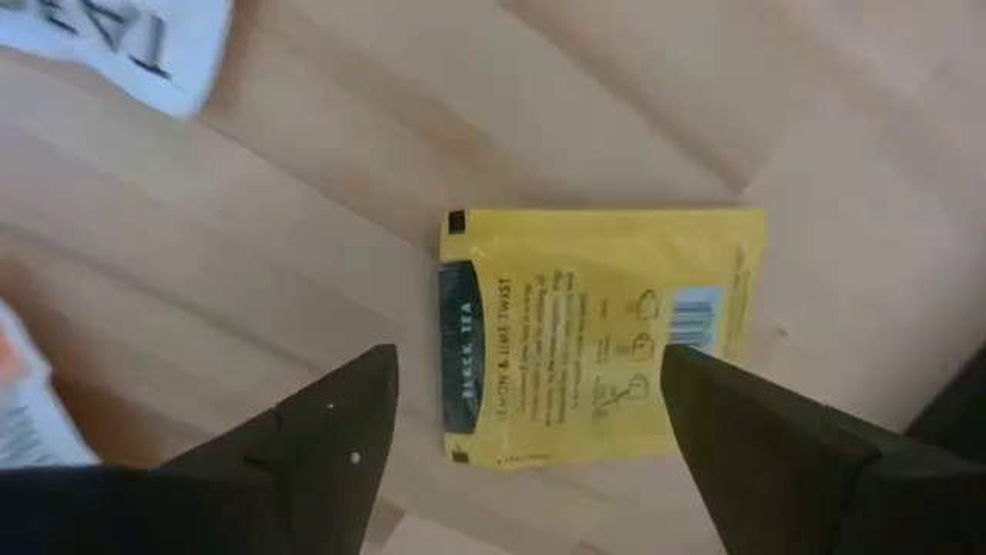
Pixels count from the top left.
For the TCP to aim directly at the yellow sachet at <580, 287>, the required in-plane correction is 0.011 m to the right and 0.013 m up.
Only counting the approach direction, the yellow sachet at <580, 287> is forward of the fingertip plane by 0.013 m.
